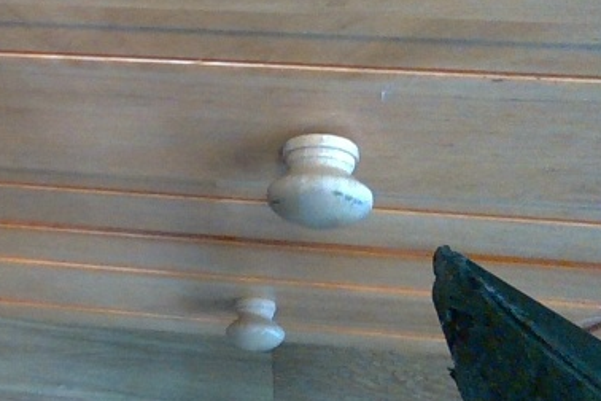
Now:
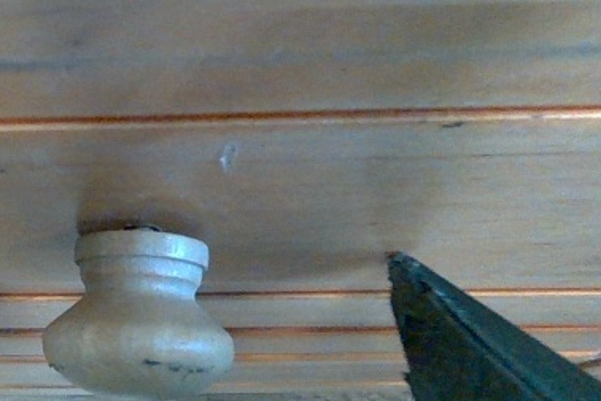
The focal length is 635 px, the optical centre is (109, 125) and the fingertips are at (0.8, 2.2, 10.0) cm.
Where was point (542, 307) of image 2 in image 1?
[558, 239]
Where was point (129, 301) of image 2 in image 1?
[321, 168]
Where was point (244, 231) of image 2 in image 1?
[380, 144]
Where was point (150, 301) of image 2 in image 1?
[331, 169]
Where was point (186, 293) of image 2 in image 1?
[348, 170]
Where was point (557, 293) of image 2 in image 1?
[563, 223]
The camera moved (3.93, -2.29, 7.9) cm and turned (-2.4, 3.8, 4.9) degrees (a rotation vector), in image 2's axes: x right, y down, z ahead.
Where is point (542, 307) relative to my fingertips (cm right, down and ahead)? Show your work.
Same point in image 1: (558, 239)
Lens distortion: small
Corrected for the turn = (558, 239) rotated by (2.4, -3.8, -4.9) degrees = (502, 172)
Parallax in y = 172 - 307 = -135 px
Pixels from centre = 172 - 125 = 47 px
Depth = (focal length × move down - pixels from centre × move ahead) / parallax = (635 × (-2.29) - 47 × 7.9) / (-135) = (-1454.15 - 371.3) / (-135) = -1825.45 / (-135) = 13.5 cm
Right of the camera = (x - centre x) × depth / focal length = (542 - 109) × 13.5 / 635 = 9.2 cm
Down from the camera = (y - centre y) × depth / focal length = (307 - 125) × 13.5 / 635 = 3.9 cm
Offset = (right, down, depth) - fingertips = (9.2, 3.9, 13.5) - (0.8, 2.2, 10.0) = (8.4, 1.7, 3.5) cm
Between the fingers? no
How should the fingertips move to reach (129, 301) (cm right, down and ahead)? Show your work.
Same point in image 1: (321, 168)
Lens distortion: small
Corrected for the turn = (321, 168) rotated by (2.4, -3.8, -4.9) degrees = (277, 125)
Parallax in y = 125 - 301 = -176 px
Pixels from centre = 125 - 125 = 0 px
Depth = (focal length × move down - pixels from centre × move ahead) / parallax = (635 × (-2.29) - 0 × 7.9) / (-176) = (-1454.15 - 0) / (-176) = -1454.15 / (-176) = 8.3 cm
Right of the camera = (x - centre x) × depth / focal length = (129 - 109) × 8.3 / 635 = 0.3 cm
Down from the camera = (y - centre y) × depth / focal length = (301 - 125) × 8.3 / 635 = 2.3 cm
Offset = (right, down, depth) - fingertips = (0.3, 2.3, 8.3) - (0.8, 2.2, 10.0) = (-0.5, 0.1, -1.7) cm
Between the fingers? yes
